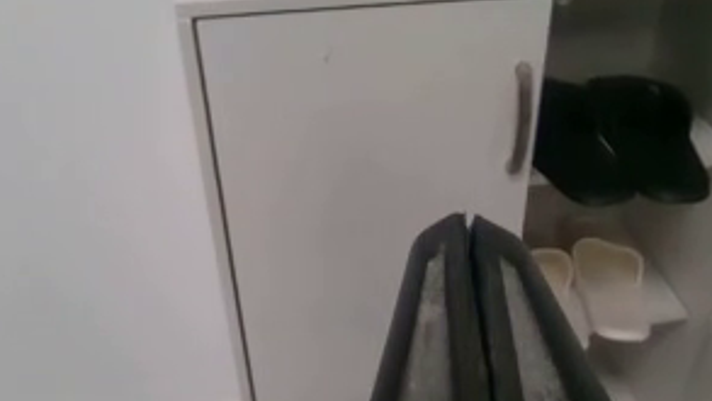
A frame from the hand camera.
I'd like the distance from the camera to the surface at (205,370). Use cm.

102.8

What is the depth value of the surface at (188,336)? Use cm.

98.9

From where this photo was taken, how far away is the surface at (159,212)? Use cm.

87.9

